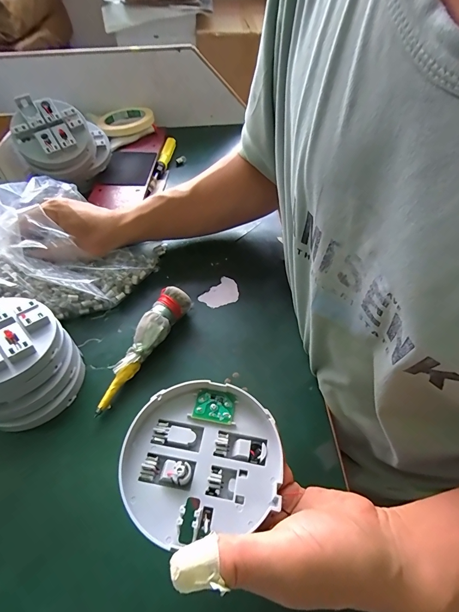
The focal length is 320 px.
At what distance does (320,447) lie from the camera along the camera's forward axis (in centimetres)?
29.9

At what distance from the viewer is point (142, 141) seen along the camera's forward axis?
608mm

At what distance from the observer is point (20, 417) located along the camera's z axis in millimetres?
300

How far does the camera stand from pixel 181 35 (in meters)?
1.320

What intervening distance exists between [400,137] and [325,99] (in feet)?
0.213

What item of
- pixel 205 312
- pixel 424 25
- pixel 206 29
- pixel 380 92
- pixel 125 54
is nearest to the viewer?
pixel 424 25

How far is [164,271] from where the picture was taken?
0.434 m

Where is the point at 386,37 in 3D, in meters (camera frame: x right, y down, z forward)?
(0.076, -0.130, 0.157)

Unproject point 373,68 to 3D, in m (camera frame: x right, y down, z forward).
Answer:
(0.074, -0.122, 0.167)

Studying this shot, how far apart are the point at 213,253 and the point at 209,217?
0.051m

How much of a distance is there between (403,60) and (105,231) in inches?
13.56

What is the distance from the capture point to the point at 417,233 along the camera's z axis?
0.547ft

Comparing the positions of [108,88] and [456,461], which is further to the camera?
[108,88]

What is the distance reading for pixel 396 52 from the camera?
0.154 metres

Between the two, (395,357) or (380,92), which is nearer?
(380,92)

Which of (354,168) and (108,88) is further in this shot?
(108,88)

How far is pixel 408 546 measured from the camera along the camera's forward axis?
19.1 centimetres

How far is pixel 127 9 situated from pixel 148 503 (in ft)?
5.557

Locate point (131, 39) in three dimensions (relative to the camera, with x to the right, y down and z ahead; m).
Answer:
(-0.388, -1.051, 1.280)

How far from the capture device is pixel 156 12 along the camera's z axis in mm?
1270

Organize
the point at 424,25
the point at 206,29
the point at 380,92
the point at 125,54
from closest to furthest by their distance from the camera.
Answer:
the point at 424,25, the point at 380,92, the point at 125,54, the point at 206,29

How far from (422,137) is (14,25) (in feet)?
5.353

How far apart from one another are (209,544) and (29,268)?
341mm
